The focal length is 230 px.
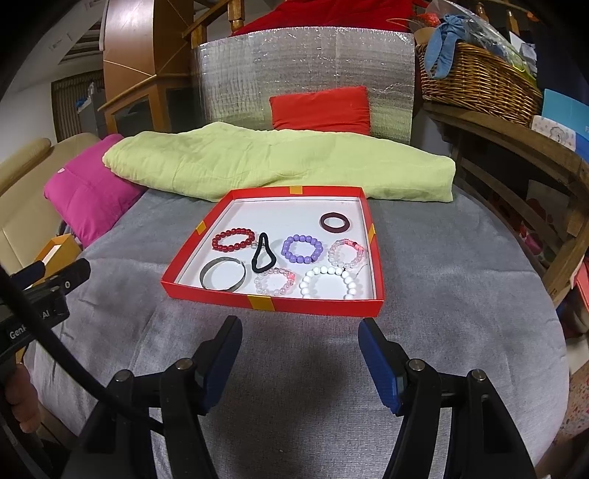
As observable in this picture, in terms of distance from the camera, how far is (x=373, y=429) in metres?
0.145

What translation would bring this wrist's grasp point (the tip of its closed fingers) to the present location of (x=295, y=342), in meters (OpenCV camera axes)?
(-0.004, 0.047, 0.086)

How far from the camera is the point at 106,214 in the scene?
42.9 centimetres

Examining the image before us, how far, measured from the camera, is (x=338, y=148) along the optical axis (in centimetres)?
47.6

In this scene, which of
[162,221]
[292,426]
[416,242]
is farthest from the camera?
[162,221]

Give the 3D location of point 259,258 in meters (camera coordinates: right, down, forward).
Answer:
(-0.054, -0.002, 0.309)

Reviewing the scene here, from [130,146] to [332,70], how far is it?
816 millimetres

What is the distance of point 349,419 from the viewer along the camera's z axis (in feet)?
0.503

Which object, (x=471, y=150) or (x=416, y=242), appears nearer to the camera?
(x=416, y=242)

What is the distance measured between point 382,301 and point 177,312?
238 millimetres

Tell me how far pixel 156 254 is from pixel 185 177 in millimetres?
198

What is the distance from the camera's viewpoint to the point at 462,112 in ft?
1.457

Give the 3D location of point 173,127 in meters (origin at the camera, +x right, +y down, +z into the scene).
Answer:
(-0.577, -0.608, 0.795)

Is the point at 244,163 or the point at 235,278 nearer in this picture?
the point at 235,278

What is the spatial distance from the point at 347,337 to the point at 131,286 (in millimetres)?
323

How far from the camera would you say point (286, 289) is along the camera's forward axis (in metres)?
0.262

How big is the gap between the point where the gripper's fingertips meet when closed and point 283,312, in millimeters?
118

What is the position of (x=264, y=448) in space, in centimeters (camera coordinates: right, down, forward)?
(-2.8, 15.6, 13.8)

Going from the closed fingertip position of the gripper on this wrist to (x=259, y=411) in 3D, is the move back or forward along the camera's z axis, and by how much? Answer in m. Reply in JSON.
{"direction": "forward", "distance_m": 0.034}

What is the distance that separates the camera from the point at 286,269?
0.288 m

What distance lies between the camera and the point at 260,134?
65.6 centimetres

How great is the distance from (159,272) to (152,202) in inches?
11.67

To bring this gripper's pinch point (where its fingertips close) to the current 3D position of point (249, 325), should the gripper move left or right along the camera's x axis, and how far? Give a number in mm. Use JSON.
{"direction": "left", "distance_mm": 53}

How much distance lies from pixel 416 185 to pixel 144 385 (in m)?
0.499

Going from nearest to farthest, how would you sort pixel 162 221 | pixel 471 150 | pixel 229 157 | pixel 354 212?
pixel 354 212
pixel 162 221
pixel 229 157
pixel 471 150

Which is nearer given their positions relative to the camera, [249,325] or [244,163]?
[249,325]

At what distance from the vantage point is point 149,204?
48.7 centimetres
